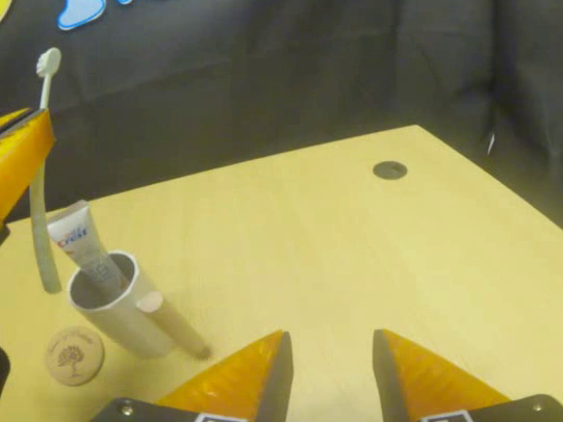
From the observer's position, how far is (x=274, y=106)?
62.6 centimetres

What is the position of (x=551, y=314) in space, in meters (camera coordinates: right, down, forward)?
(0.262, 0.126, 0.238)

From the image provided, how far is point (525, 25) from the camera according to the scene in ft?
1.338

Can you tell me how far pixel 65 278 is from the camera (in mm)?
409

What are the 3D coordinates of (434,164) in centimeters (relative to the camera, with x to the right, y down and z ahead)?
(25.0, -8.5, 50.1)

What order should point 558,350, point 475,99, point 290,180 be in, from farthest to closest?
point 475,99 → point 290,180 → point 558,350

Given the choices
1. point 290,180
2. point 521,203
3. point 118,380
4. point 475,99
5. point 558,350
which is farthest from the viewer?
point 475,99

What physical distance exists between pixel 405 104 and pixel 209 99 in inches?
16.43

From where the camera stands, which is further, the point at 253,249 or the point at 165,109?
the point at 165,109

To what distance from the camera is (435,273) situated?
0.325 metres

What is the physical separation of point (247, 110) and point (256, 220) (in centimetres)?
28.6

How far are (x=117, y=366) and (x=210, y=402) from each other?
0.279 metres

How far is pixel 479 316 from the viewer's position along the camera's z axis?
26.7 cm

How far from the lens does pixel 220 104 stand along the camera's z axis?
603mm

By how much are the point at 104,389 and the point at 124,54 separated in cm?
59.6

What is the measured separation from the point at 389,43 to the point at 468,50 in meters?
0.185

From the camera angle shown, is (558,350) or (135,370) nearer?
(558,350)

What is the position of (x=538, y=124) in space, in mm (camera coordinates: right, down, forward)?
(479, -183, 470)

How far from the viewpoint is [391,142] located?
587 mm

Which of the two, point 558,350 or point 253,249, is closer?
point 558,350

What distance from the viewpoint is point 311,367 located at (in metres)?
0.272

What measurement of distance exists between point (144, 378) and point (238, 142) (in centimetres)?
51.7

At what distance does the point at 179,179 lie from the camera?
0.598 metres
